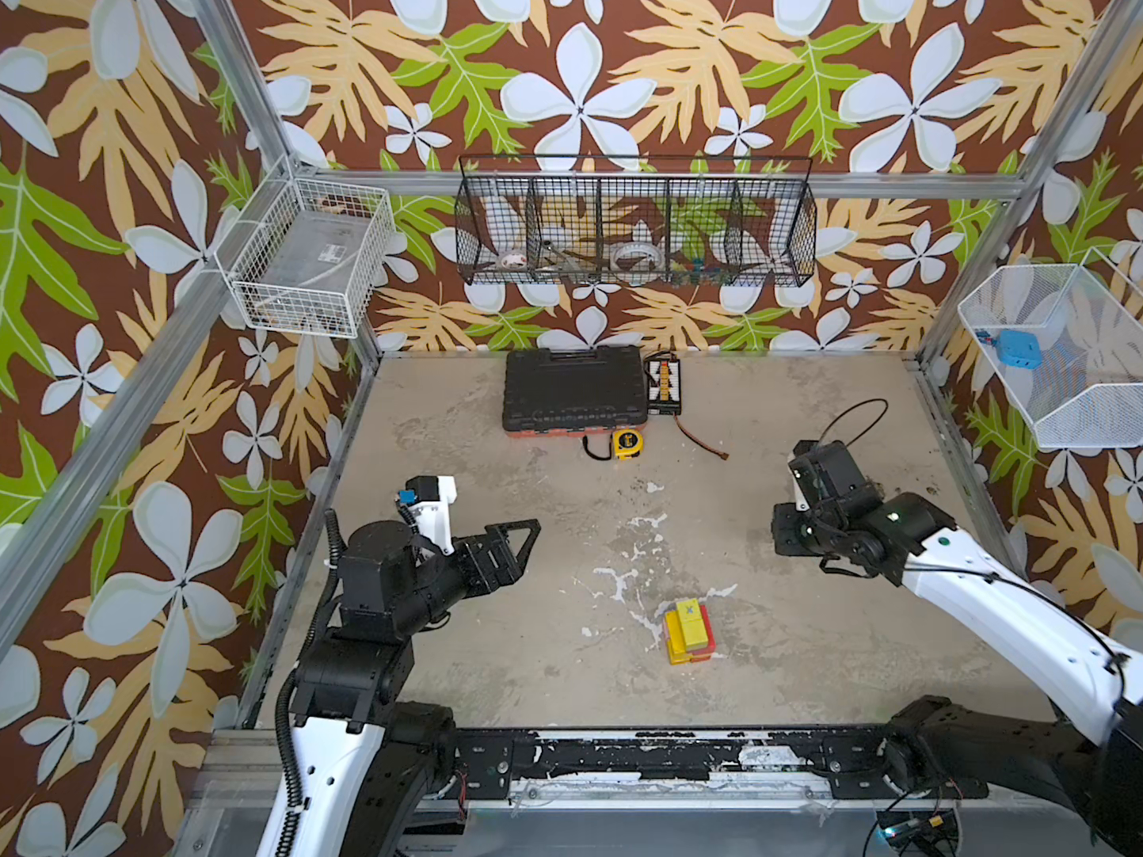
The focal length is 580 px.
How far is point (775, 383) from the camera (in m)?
1.193
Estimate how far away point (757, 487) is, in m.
1.030
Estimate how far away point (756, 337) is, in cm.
123.9
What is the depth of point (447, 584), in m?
0.610
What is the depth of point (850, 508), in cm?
61.5
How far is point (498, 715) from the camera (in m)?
0.799
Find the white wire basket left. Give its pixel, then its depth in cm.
(314, 251), 87.9 cm
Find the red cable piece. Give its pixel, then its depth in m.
(691, 439), 1.090 m
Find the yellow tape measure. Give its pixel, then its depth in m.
(628, 442), 1.057 m
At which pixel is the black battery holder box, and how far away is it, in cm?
(664, 375), 116.5 cm
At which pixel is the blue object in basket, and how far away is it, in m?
(1015, 348), 0.870 m
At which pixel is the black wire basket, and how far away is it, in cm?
(717, 220), 98.3 cm
